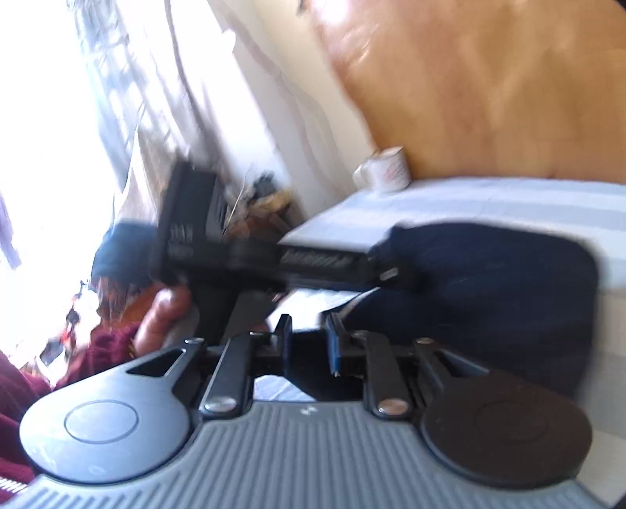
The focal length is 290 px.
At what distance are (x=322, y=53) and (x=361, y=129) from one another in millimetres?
230

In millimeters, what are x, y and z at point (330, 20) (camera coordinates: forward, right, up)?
(521, 54, 543)

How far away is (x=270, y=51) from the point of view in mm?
699

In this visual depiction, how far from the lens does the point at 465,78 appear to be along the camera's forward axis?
1.332 ft

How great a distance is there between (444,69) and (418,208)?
0.299 meters

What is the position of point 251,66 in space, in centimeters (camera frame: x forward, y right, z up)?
(68.5, -15.5, 51.9)

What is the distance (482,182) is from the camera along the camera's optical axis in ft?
1.229

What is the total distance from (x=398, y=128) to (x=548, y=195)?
0.413 metres

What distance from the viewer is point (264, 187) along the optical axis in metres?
0.805

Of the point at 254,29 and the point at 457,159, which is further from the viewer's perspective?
the point at 254,29

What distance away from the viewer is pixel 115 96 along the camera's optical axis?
145.1cm

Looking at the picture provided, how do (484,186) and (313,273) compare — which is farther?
(484,186)

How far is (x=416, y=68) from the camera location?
46.8 cm

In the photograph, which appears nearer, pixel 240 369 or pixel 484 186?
pixel 240 369

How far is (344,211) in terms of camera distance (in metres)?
0.526

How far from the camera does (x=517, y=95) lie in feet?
1.137

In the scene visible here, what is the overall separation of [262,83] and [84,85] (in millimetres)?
1735

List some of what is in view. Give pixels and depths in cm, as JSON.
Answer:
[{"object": "striped sheet", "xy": [509, 196], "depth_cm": 30.5}]
